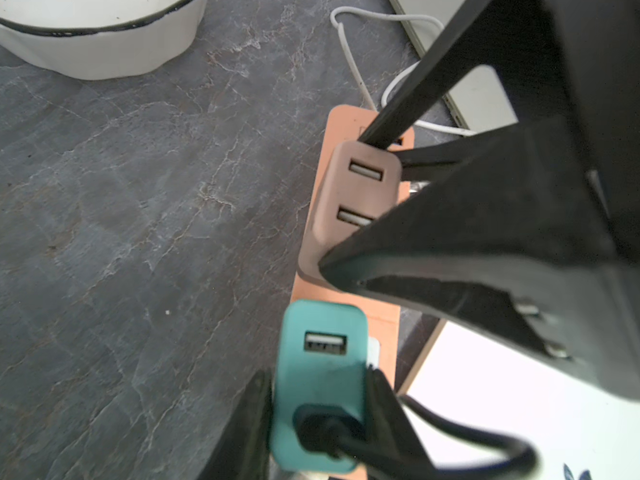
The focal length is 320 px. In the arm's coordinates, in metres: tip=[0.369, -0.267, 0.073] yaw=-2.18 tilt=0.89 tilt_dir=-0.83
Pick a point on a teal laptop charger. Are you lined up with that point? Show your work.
Teal laptop charger: at (322, 374)
Going straight down, the gripper lands at: (315, 384)
Gap right in the image ≈ -0.001 m
Gap up in the image ≈ 0.003 m
Image right, in the arm's axes = (cos(yaw), sin(yaw)) = (cos(-2.18), sin(-2.18)) = (-0.572, -0.820)
Image up, in the arm's axes = (-sin(yaw), cos(yaw)) = (0.820, -0.572)
Move = gap right × image right + gap up × image up = -0.001 × (-0.572, -0.820) + 0.003 × (0.820, -0.572) = (0.003, -0.001) m
Goal = tip + move = (0.369, -0.267) + (0.003, -0.001) = (0.372, -0.268) m
Distance to move = √(0.003² + (-0.001)²) = 0.003 m
Lined up (within 0.02 m)? 0.003 < 0.02, so yes
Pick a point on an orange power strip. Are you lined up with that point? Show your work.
Orange power strip: at (379, 317)
Going straight down, the gripper lands at: (315, 384)
Gap right in the image ≈ 0.037 m
Gap up in the image ≈ 0.021 m
Image right, in the arm's axes = (cos(yaw), sin(yaw)) = (cos(-2.18), sin(-2.18)) = (-0.572, -0.820)
Image up, in the arm's axes = (-sin(yaw), cos(yaw)) = (0.820, -0.572)
Move = gap right × image right + gap up × image up = 0.037 × (-0.572, -0.820) + 0.021 × (0.820, -0.572) = (-0.004, -0.042) m
Goal = tip + move = (0.369, -0.267) + (-0.004, -0.042) = (0.365, -0.309) m
Distance to move = √((-0.004)² + (-0.042)²) = 0.042 m
Lined up (within 0.02 m)? 0.042 ≥ 0.02, so no
